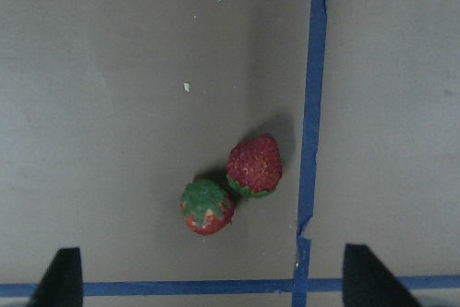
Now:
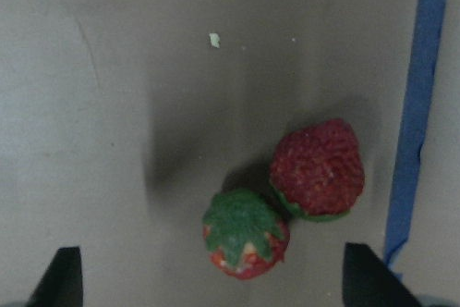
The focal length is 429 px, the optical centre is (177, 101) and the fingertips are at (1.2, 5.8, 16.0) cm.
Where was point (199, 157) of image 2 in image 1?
[178, 160]
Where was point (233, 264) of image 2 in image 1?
[200, 223]
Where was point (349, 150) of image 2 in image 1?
[274, 151]
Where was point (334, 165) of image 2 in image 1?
[267, 160]
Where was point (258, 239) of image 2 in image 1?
[214, 207]
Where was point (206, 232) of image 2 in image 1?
[182, 206]
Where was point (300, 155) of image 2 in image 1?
[247, 156]
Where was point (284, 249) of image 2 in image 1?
[231, 214]
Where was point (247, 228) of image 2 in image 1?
[207, 201]
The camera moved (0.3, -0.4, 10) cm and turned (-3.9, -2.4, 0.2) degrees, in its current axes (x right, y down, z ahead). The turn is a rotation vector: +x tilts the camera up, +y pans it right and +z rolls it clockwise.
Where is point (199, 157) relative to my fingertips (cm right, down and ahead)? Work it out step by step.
Match in image 1: (178, 160)
Lens distortion: small
Without the rotation = (178, 160) rotated by (3.9, 2.4, -0.2) degrees = (196, 130)
Disparity in y = 130 - 157 = -27 px
Pixels from centre = 130 - 101 = 29 px
Depth = (focal length * move down - pixels from centre * move ahead) / disparity = (429 * (-0.4) - 29 * 10) / (-27) = (-171.6 - 290) / (-27) = -461.6 / (-27) = 17.1 cm
Right of the camera = (x - centre x) * depth / focal length = (199 - 177) * 17.1 / 429 = 0.9 cm
Down from the camera = (y - centre y) * depth / focal length = (157 - 101) * 17.1 / 429 = 2.2 cm
Offset = (right, down, depth) - fingertips = (0.9, 2.2, 17.1) - (1.2, 5.8, 16.0) = (-0.3, -3.6, 1.1) cm
Between the fingers? no
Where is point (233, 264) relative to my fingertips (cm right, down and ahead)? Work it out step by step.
Match in image 1: (200, 223)
Lens distortion: small
Without the rotation = (200, 223) rotated by (3.9, 2.4, -0.2) degrees = (218, 192)
Disparity in y = 192 - 264 = -72 px
Pixels from centre = 192 - 101 = 91 px
Depth = (focal length * move down - pixels from centre * move ahead) / disparity = (429 * (-0.4) - 91 * 10) / (-72) = (-171.6 - 910) / (-72) = -1081.6 / (-72) = 15.0 cm
Right of the camera = (x - centre x) * depth / focal length = (233 - 177) * 15.0 / 429 = 2.0 cm
Down from the camera = (y - centre y) * depth / focal length = (264 - 101) * 15.0 / 429 = 5.7 cm
Offset = (right, down, depth) - fingertips = (2.0, 5.7, 15.0) - (1.2, 5.8, 16.0) = (0.8, -0.1, -1.0) cm
Between the fingers? yes
